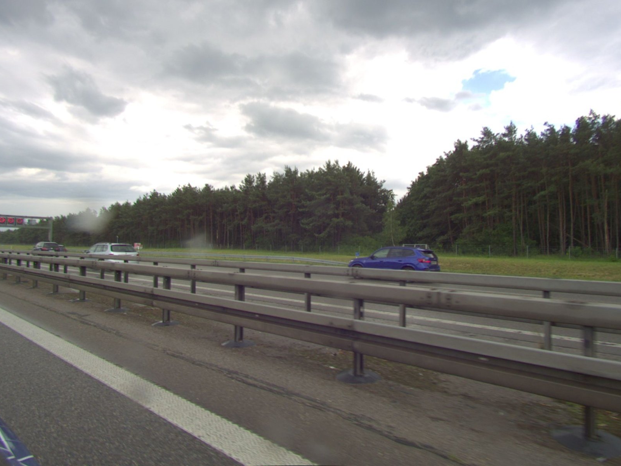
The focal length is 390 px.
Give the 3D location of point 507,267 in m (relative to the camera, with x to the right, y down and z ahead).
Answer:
(2.62, 0.44, 5.24)

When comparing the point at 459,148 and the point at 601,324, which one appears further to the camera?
the point at 459,148

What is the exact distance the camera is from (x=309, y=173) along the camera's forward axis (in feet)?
260

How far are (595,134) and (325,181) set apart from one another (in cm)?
3310

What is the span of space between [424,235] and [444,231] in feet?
24.5

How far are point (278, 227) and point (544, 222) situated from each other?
3743 cm

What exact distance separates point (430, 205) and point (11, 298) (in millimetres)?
51170

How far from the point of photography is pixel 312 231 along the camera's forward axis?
5948 cm

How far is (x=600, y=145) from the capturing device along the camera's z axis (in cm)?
3731

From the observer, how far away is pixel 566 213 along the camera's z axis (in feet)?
135

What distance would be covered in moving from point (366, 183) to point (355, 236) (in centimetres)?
1623

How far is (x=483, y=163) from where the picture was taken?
44.8 meters

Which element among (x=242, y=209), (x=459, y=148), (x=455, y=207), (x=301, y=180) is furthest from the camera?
(x=242, y=209)

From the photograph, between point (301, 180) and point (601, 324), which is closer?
point (601, 324)

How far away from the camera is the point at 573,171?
4179 centimetres

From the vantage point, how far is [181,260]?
33.7 ft

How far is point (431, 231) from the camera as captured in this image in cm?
5275

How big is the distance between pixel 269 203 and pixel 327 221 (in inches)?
893

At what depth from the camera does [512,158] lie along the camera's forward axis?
1827 inches

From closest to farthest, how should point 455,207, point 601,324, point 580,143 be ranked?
point 601,324
point 580,143
point 455,207

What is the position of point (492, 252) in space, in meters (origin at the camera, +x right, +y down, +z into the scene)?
(20.48, 2.15, 44.20)

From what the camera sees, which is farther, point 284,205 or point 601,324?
point 284,205

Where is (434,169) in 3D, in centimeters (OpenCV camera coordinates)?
(1883, -933, 5932)
